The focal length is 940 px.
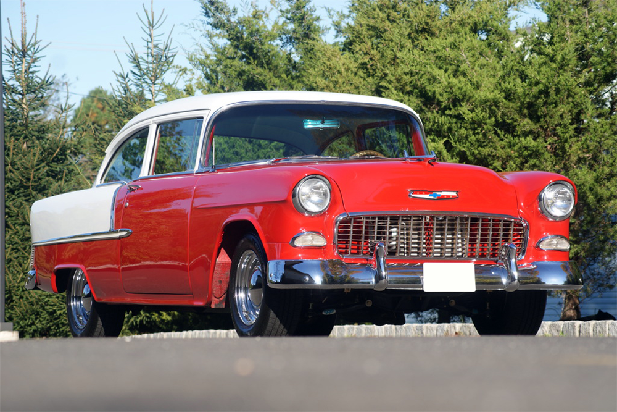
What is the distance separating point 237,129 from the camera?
7.25 m

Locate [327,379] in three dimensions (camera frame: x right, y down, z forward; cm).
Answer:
(7, 66, 357)

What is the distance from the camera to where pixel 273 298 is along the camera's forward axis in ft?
19.6

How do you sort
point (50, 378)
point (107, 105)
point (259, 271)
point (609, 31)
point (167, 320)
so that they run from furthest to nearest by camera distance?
point (107, 105), point (167, 320), point (609, 31), point (259, 271), point (50, 378)

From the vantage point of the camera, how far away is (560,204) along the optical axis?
21.7 feet

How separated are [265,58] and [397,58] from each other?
37.3ft

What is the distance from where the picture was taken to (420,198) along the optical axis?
20.2 feet

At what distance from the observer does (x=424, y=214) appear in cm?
615

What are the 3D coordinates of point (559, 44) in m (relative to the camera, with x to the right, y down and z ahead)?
(3.63, -2.33, 13.63)

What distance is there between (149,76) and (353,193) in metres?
18.1

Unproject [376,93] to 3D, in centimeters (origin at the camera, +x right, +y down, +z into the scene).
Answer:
(139, -231, 1939)

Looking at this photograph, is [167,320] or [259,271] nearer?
[259,271]

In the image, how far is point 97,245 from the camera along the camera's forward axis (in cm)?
791

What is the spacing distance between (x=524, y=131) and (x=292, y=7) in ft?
64.9

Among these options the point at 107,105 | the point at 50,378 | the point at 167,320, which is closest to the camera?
the point at 50,378

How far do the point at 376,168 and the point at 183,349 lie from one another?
6.77 ft

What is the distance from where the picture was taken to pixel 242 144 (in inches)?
283

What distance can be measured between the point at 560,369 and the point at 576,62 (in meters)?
10.8

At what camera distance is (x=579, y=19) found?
14.5 meters

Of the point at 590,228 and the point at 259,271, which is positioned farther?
the point at 590,228

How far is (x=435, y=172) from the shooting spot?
249 inches

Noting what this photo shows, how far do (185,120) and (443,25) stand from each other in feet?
43.4
